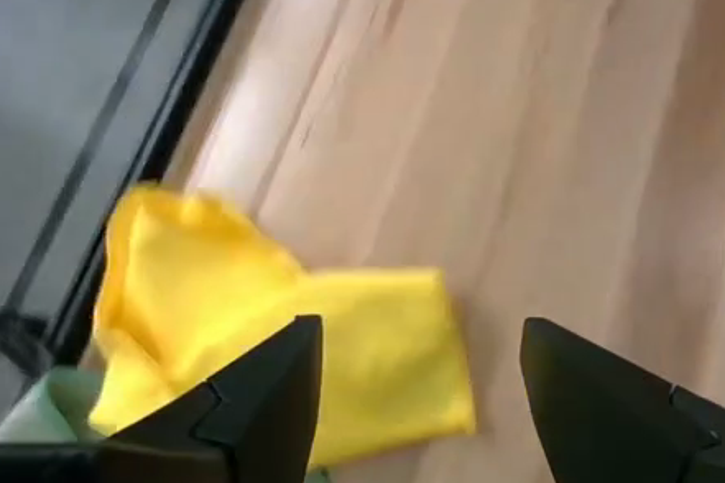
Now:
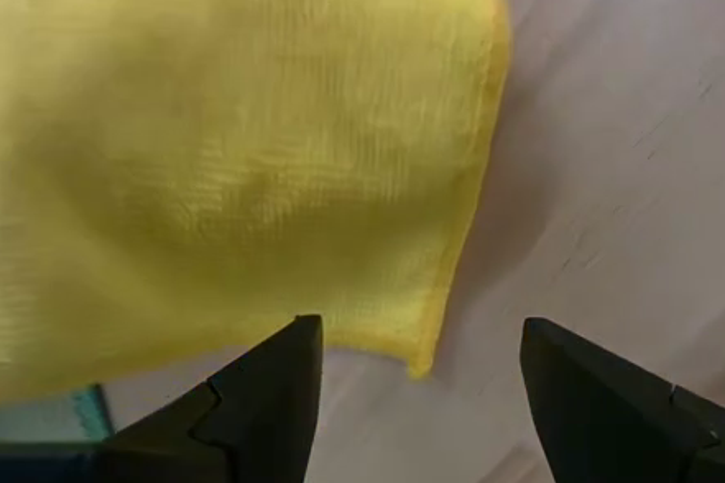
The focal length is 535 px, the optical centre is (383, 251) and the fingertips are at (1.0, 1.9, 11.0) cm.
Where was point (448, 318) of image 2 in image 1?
[476, 401]
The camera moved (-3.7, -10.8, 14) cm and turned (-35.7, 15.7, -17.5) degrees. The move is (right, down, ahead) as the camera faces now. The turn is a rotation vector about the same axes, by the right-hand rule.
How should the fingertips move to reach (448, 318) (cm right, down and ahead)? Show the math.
In image 1: (476, 401)
Lens distortion: small
Without the rotation = (476, 401) rotated by (35.7, -15.7, 17.5) degrees = (329, 57)
Parallax in y = 57 - 318 = -261 px
Pixels from centre = 57 - 251 = -194 px
Depth = (focal length × move down - pixels from centre × move ahead) / parallax = (535 × (-10.8) - (-194) × 14) / (-261) = (-5778 - (-2716)) / (-261) = -3062 / (-261) = 11.7 cm
Right of the camera = (x - centre x) × depth / focal length = (448 - 383) × 11.7 / 535 = 1.4 cm
Down from the camera = (y - centre y) × depth / focal length = (318 - 251) × 11.7 / 535 = 1.5 cm
From the fingertips = (right, down, depth) - fingertips = (1.4, 1.5, 11.7) - (1.0, 1.9, 11.0) = (0.4, -0.4, 0.7) cm
Would closing now pinch that exact spot? maybe
